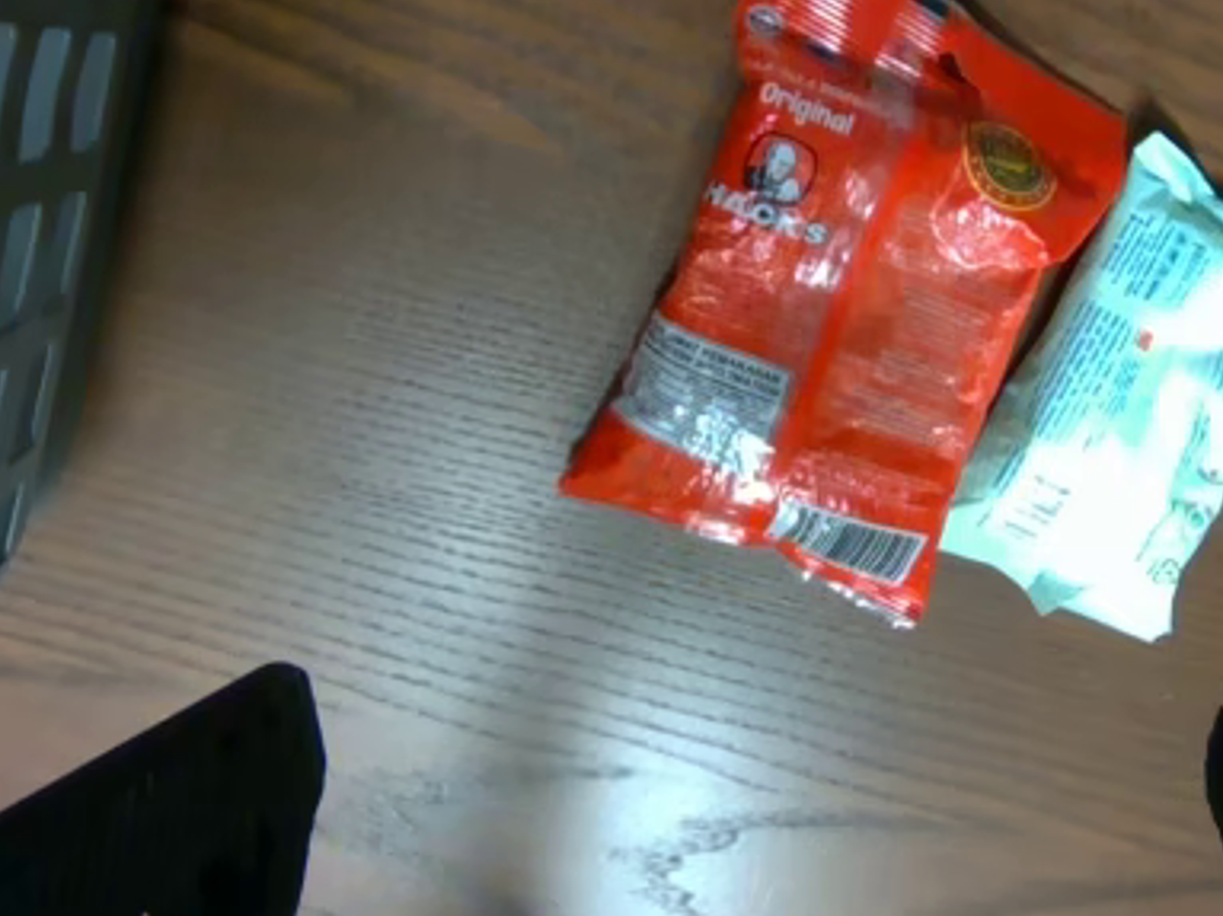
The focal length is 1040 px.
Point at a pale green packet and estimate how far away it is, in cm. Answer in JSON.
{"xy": [1202, 327], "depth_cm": 28.4}
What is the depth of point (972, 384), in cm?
27.6
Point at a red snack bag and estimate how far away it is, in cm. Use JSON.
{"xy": [918, 170], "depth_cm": 26.0}
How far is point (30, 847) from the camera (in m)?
0.061
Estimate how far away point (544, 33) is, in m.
0.278
